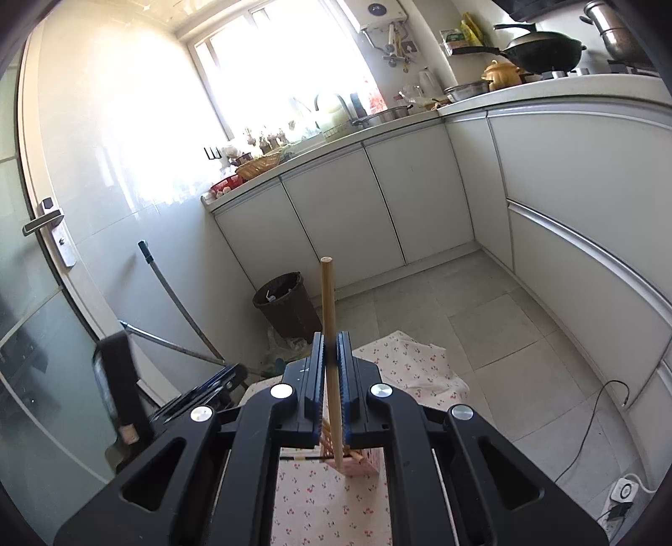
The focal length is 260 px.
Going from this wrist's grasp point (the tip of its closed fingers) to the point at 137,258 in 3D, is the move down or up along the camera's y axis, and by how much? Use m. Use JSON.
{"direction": "up", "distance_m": 0.098}

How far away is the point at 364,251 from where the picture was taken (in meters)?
1.264

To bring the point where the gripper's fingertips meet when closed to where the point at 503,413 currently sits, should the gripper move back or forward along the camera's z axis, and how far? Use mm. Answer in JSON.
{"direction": "forward", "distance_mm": 411}

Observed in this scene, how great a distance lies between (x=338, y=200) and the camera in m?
1.144

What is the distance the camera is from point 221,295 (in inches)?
42.62

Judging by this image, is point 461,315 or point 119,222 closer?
point 119,222

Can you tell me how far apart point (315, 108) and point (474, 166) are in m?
0.878

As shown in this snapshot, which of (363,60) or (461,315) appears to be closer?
(461,315)

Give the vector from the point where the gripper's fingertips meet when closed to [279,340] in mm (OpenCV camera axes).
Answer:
(-246, 264, 1064)

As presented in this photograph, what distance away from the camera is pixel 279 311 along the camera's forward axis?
1097 millimetres

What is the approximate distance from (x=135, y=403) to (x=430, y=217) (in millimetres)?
1264

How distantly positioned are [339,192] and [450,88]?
27.70 inches

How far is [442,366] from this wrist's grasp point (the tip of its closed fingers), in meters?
0.534

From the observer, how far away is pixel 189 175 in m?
1.071

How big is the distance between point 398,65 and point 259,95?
0.961 metres

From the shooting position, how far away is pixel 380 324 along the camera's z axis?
1.131 metres

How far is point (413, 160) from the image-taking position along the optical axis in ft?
3.408

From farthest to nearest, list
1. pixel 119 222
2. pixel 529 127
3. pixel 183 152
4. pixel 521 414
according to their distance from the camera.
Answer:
1. pixel 183 152
2. pixel 119 222
3. pixel 521 414
4. pixel 529 127

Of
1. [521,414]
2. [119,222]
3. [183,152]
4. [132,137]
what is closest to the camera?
[521,414]

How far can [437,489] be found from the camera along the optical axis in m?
0.038

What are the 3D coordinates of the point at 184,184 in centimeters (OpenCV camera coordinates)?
(-69.0, -43.8, 101.7)

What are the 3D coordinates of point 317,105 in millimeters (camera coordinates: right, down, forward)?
(-76, -958, 1210)

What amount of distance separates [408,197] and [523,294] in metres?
0.679

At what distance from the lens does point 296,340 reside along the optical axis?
1134 mm

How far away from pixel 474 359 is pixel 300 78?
1.854 meters

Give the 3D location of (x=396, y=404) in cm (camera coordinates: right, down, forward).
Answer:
(1.9, 3.8, 6.9)

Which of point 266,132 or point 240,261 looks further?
point 266,132
